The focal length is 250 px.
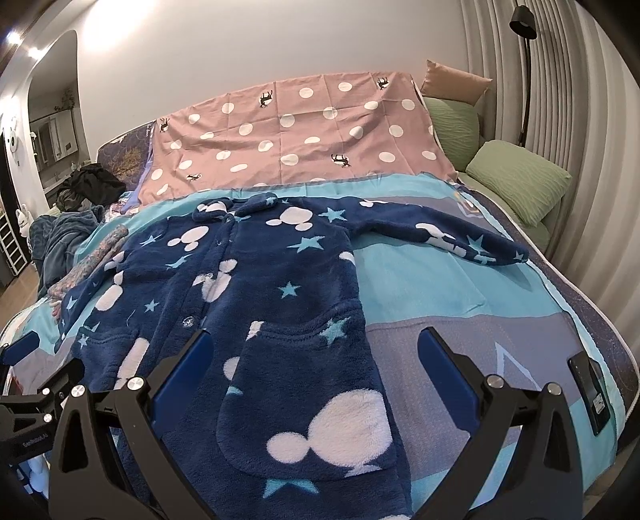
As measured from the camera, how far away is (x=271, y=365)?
7.86 inches

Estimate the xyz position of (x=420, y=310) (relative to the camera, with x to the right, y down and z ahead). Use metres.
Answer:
(0.122, 0.059, 0.269)

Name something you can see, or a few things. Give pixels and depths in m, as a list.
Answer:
- dotted pink sheet (296, 136): 1.013 m
- bed (460, 287): 0.302 m

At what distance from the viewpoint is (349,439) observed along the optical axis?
13.3 cm

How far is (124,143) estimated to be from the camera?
1.021 m

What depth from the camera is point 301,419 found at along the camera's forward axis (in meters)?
0.155

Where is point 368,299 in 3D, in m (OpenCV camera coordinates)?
(0.061, 0.047, 0.288)

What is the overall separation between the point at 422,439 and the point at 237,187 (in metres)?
0.854

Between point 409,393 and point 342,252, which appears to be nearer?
point 409,393

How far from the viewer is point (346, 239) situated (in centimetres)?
34.1

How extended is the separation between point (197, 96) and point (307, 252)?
1.338 metres

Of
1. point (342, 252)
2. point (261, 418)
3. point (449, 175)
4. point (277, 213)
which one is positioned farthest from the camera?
point (449, 175)

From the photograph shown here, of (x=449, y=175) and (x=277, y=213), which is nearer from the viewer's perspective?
(x=277, y=213)

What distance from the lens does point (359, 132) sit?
3.225ft

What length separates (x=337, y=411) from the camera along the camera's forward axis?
15.3 centimetres

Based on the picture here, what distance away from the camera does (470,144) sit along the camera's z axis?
105.0cm

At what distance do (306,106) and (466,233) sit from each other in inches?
38.73

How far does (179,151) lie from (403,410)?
1342 millimetres
